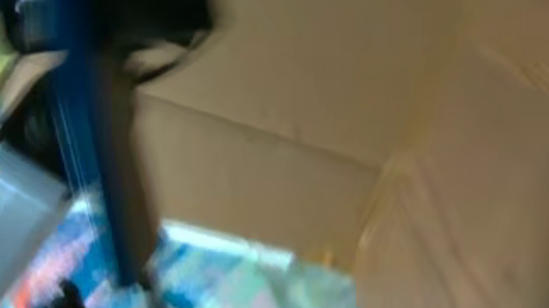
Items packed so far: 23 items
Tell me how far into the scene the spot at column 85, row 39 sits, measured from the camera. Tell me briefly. 17.2 centimeters, roughly.
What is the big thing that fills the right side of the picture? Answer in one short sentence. It is a plain brown surface that looks like cardboard.
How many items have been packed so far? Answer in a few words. 23 items
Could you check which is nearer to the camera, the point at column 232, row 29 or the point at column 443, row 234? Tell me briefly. That's the point at column 443, row 234.
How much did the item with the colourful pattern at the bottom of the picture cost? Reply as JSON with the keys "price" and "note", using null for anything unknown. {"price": null, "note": "The photo can't show what it cost."}
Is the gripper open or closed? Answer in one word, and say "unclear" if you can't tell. Unclear
